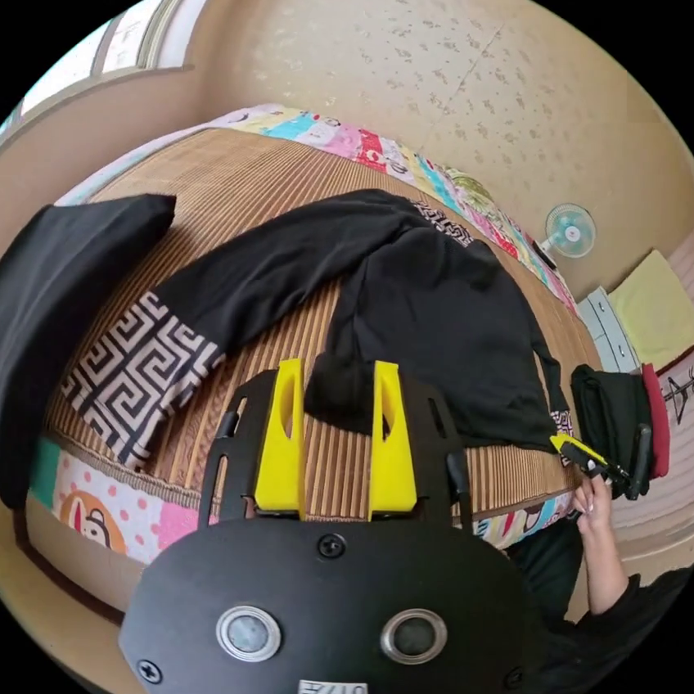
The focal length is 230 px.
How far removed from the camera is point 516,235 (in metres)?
1.10

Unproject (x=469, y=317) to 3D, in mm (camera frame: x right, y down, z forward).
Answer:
(205, -53, 358)

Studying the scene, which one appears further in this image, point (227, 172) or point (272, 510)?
point (227, 172)

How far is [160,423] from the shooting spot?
149mm

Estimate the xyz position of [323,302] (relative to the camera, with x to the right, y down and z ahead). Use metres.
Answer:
(-0.029, -0.056, 0.290)

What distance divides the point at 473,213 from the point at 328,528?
1245 millimetres

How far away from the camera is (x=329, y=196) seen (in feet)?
1.41

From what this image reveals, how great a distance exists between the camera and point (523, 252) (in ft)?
3.14

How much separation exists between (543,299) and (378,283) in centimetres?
86.2

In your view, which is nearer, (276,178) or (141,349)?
(141,349)

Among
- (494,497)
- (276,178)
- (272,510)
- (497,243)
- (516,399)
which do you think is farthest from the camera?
(497,243)

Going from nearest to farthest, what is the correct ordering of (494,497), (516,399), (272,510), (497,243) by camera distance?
(272,510) < (494,497) < (516,399) < (497,243)

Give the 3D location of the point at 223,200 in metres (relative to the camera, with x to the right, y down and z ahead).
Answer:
(-0.212, -0.262, 0.328)

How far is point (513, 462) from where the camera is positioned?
276 millimetres

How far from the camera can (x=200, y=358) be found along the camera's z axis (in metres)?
0.18

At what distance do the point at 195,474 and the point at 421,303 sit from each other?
0.35m

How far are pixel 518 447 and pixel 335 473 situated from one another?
0.31 m

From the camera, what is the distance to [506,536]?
0.23 m

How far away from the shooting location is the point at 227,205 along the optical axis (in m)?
0.33

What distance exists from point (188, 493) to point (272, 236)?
0.33 m

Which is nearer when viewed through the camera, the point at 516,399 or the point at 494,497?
the point at 494,497

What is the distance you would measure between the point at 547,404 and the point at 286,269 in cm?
56.4

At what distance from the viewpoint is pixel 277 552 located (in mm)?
39
